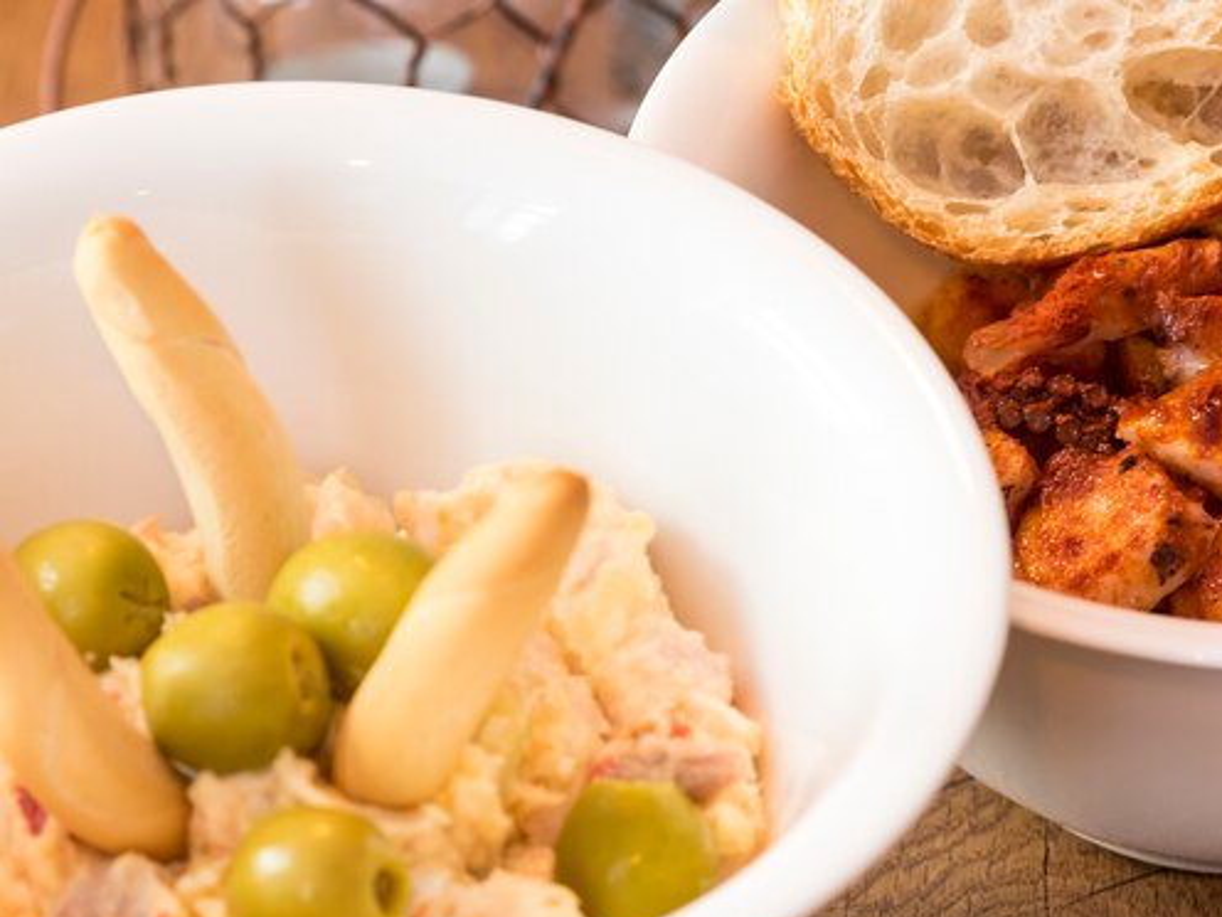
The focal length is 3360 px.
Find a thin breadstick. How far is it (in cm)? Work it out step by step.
Pixel: (198, 405)
Opposite edges: (99, 218), (277, 568)
Span in pixels = sqrt((277 - 99)^2 + (568 - 218)^2) = 393 px
Real span: about 4.7 cm
Depth = focal length * real span / span in pixels = 3360 * 4.7 / 393 = 40.2 cm
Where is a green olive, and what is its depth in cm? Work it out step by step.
Pixel: (235, 688)
Opposite edges: (144, 688), (328, 688)
Span in pixels = 328 - 144 = 184 px
Real span: about 2.1 cm
Depth = focal length * real span / span in pixels = 3360 * 2.1 / 184 = 38.3 cm
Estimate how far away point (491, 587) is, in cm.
37.7
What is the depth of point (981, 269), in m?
0.532
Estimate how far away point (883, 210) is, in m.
0.525
